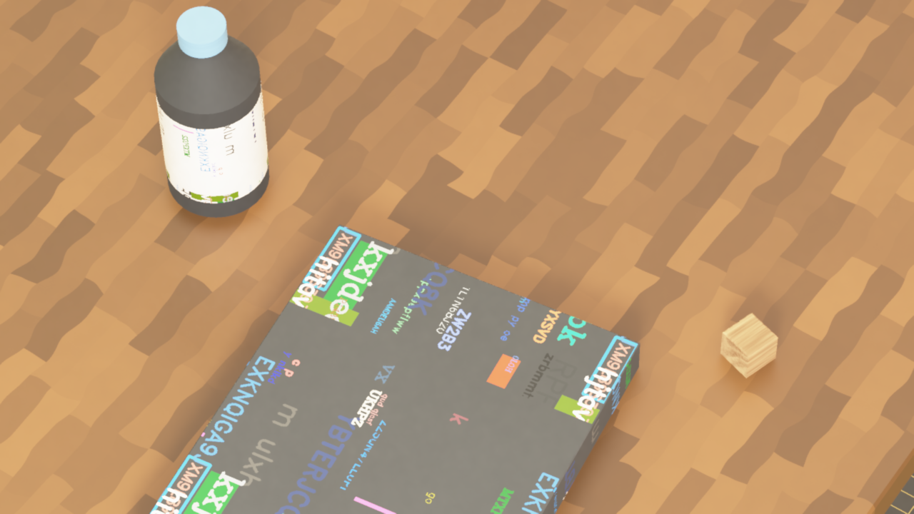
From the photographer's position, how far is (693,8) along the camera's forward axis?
2195 mm

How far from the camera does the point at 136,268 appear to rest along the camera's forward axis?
2071mm

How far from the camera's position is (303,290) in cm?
202.6

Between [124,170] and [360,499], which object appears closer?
[360,499]

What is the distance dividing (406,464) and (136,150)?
12.44 inches

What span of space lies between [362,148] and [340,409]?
22.3 cm

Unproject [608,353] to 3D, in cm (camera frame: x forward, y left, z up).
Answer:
(199.4, -9.1, -5.8)

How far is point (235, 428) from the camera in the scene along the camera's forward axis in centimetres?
196.5

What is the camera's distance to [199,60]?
2001 millimetres

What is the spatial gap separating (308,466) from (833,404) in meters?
0.32

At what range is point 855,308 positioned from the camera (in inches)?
80.52

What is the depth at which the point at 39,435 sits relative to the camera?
2.00m

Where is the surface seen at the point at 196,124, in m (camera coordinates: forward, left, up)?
(2.021, 0.159, 0.081)

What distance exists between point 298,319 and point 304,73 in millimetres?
220

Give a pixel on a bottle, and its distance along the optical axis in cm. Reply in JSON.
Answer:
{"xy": [211, 118], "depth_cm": 201.6}

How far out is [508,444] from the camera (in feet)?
6.42
